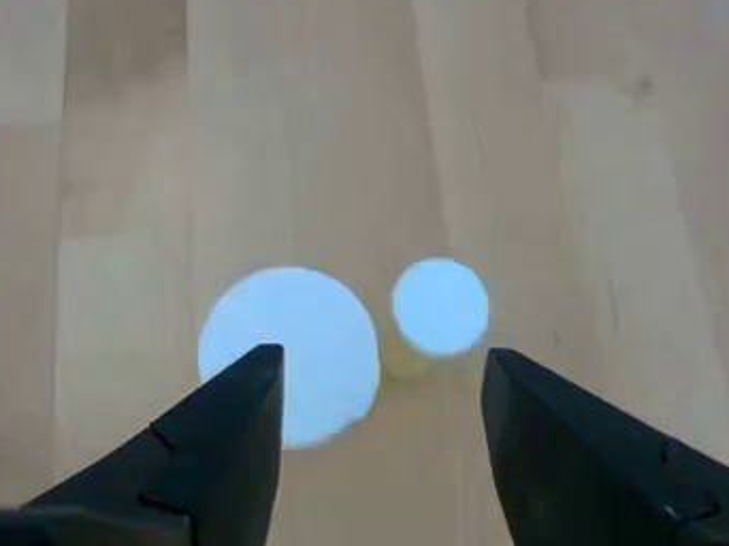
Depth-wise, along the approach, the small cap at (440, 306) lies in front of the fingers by 7 centimeters.
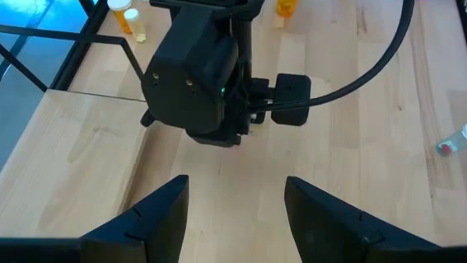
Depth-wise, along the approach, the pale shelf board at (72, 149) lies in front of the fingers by 27 centimeters.
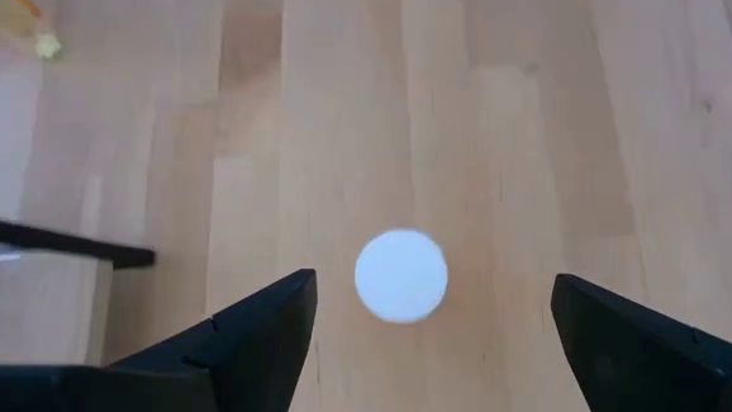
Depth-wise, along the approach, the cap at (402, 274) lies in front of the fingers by 8 centimeters.
